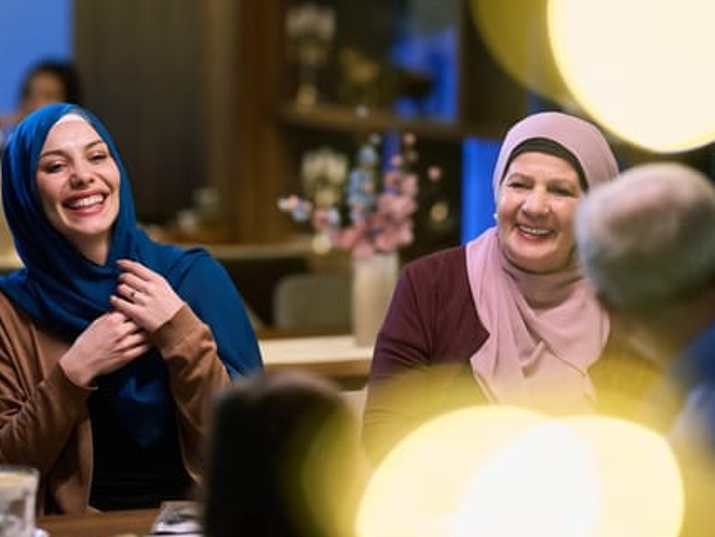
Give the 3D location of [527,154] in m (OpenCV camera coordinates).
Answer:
(0.30, -0.20, 3.45)

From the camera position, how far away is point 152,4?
841 cm

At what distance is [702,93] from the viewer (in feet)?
15.2

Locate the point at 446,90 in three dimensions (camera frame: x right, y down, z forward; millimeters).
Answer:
(306, -613, 6700)

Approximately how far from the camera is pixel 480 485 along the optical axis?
8.78 ft

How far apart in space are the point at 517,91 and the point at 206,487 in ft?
13.8

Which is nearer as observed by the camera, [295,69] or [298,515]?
[298,515]

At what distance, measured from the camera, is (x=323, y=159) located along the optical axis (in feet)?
24.8

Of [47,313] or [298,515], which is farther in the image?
[47,313]

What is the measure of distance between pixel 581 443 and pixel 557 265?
860mm

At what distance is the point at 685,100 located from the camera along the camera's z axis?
4.71m

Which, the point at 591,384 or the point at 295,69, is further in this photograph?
the point at 295,69

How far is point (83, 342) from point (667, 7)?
2230mm

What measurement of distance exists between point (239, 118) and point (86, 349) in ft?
15.1

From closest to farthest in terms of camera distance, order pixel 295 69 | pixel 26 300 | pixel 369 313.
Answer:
pixel 26 300
pixel 369 313
pixel 295 69

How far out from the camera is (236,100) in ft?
25.6

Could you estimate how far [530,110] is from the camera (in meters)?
5.67

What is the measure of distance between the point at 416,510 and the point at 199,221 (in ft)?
16.5

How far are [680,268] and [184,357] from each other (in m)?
1.24

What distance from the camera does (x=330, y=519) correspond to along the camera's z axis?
6.94 feet

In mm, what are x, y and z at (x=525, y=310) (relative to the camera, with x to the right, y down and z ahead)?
(300, 75, 3479)

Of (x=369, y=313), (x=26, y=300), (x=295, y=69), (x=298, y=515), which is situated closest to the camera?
(x=298, y=515)

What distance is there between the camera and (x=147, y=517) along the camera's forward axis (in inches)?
114
